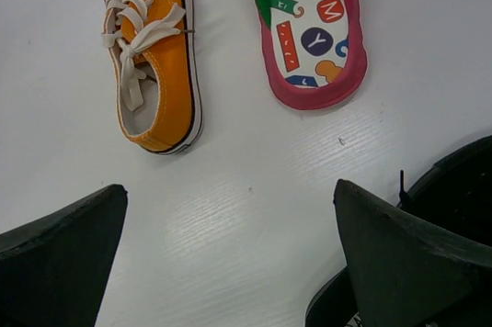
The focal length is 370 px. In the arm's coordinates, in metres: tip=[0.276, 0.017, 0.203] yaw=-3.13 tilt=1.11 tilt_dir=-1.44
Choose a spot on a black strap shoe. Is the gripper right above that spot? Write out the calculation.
Black strap shoe: pixel (469, 187)
Spot straight below the gripper: (285, 209)
Offset right in the image ≈ 0.137 m
Offset up in the image ≈ 0.010 m
Image right, in the arm's axes = (cos(yaw), sin(yaw)) = (cos(-3.13), sin(-3.13)) = (-1.000, -0.012)
Image up, in the arm's axes = (-sin(yaw), cos(yaw)) = (0.012, -1.000)
Move = offset right × image right + offset up × image up = 0.137 × (-1.000, -0.012) + 0.010 × (0.012, -1.000) = (-0.137, -0.012) m
Goal = tip + move = (0.276, 0.017) + (-0.137, -0.012) = (0.139, 0.005) m
Length of the move = √((-0.137)² + (-0.012)²) = 0.138 m
Lined up (within 0.02 m)? 0.138 ≥ 0.02, so no
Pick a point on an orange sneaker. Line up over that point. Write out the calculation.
Orange sneaker: pixel (151, 59)
Spot straight below the gripper: (285, 209)
Offset right in the image ≈ -0.102 m
Offset up in the image ≈ 0.125 m
Image right, in the arm's axes = (cos(yaw), sin(yaw)) = (cos(-3.13), sin(-3.13)) = (-1.000, -0.012)
Image up, in the arm's axes = (-sin(yaw), cos(yaw)) = (0.012, -1.000)
Move = offset right × image right + offset up × image up = -0.102 × (-1.000, -0.012) + 0.125 × (0.012, -1.000) = (0.103, -0.124) m
Goal = tip + move = (0.276, 0.017) + (0.103, -0.124) = (0.379, -0.107) m
Length of the move = √(0.103² + (-0.124)²) = 0.161 m
Lined up to begin with (within 0.02 m)? 0.161 ≥ 0.02, so no
